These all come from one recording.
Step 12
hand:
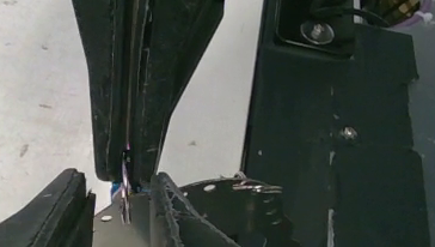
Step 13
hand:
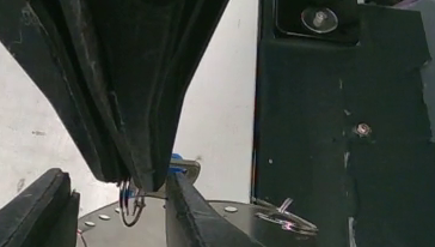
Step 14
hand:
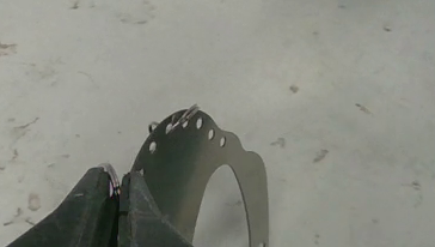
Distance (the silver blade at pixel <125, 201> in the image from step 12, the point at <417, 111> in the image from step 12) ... 0.35 metres.
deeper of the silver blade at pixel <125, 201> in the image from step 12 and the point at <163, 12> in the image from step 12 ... The silver blade at pixel <125, 201> in the image from step 12.
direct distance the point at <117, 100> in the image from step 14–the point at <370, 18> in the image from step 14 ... 0.17 metres.
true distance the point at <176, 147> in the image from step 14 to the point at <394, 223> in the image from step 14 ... 0.17 metres.
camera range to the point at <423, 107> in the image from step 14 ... 0.33 metres.
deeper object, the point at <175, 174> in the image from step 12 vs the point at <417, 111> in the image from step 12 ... The point at <417, 111> in the image from step 12.
